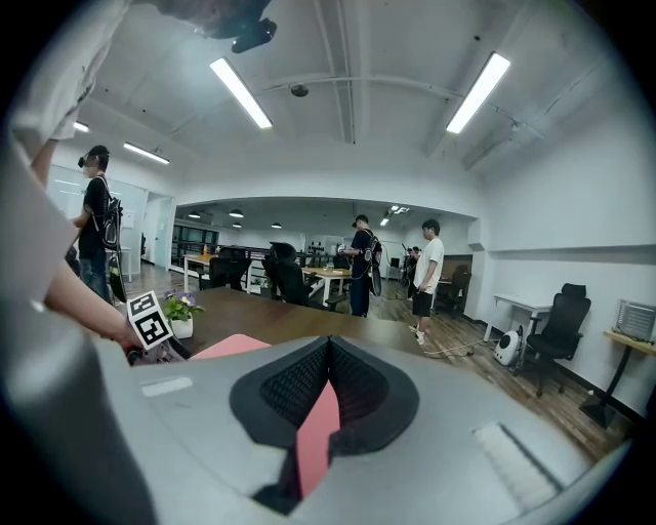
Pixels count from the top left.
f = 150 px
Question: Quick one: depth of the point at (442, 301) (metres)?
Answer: ~3.279 metres.

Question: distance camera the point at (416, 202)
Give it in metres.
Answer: ~2.440 metres.

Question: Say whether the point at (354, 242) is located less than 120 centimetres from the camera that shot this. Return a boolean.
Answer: False

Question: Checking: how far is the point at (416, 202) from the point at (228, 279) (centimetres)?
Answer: ~314.3 centimetres.

